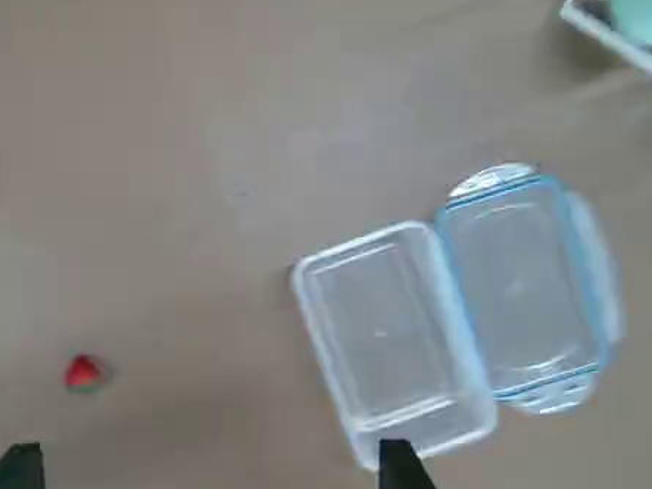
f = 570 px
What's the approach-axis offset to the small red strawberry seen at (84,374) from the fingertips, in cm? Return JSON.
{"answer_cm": 38.3}
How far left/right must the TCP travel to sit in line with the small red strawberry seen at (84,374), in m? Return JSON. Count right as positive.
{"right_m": -0.151}
